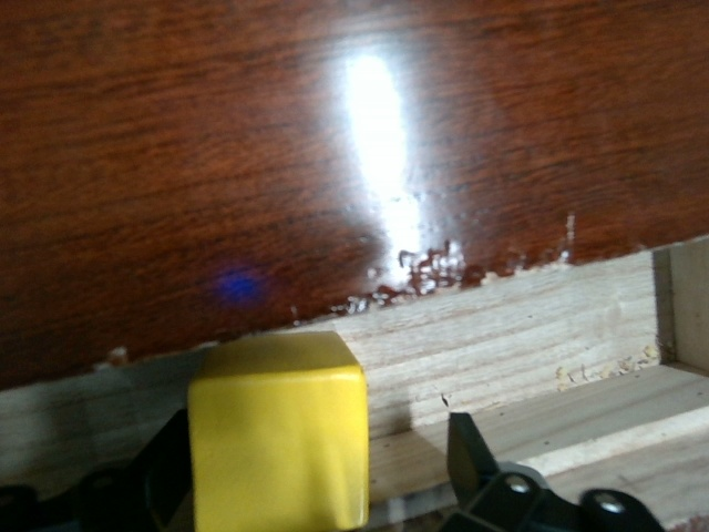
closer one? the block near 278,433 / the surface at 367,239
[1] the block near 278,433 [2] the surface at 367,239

2

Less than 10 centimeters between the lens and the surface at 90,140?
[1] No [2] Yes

2

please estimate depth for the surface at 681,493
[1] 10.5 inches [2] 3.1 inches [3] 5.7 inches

3

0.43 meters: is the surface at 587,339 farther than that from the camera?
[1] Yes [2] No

2

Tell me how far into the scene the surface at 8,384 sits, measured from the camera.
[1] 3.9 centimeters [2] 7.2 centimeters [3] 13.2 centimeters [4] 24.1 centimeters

2

